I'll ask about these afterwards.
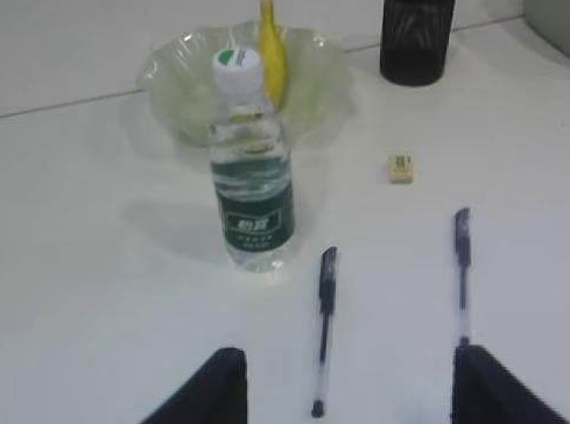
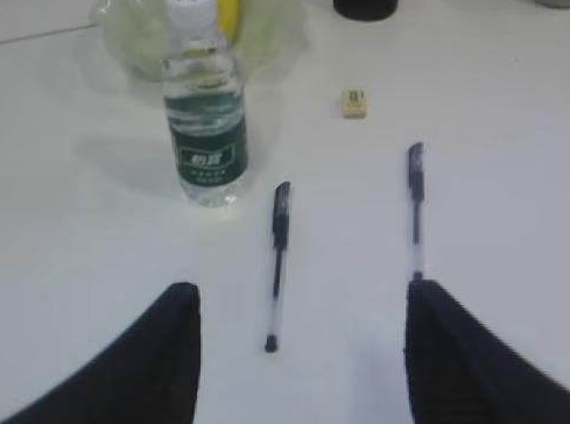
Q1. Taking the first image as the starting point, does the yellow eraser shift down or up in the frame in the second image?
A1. up

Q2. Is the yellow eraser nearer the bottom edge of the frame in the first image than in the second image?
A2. yes

